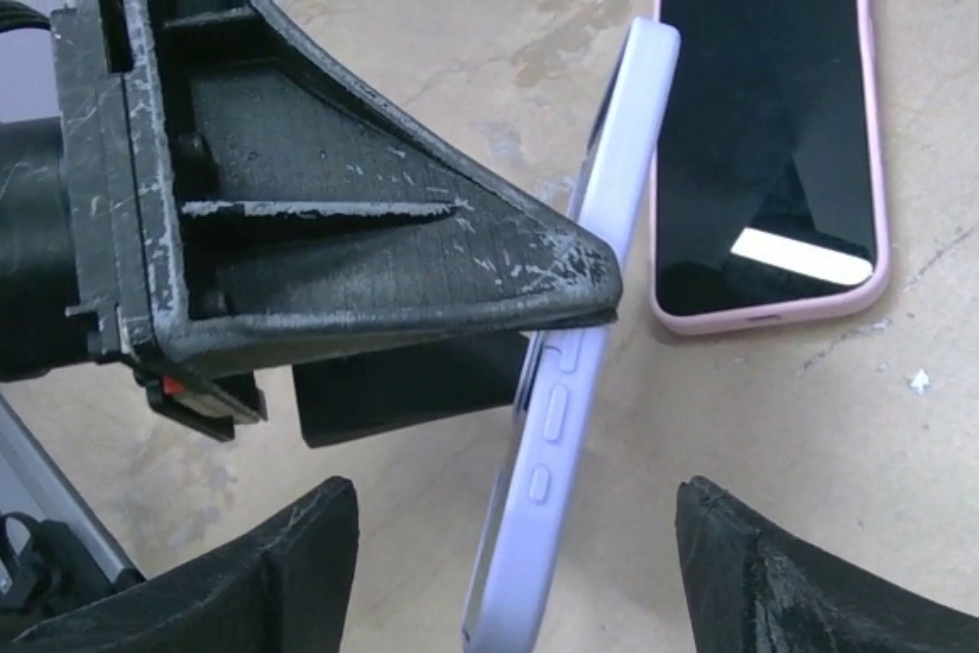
Q: Project the fingertip-to-lavender phone case near <563, 406> vector onto the approach axis: how long is it?
A: About 8 mm, forward only.
Q: how much to nudge the hand left or right for the lavender phone case near <563, 406>
A: Should be 9 mm to the right.
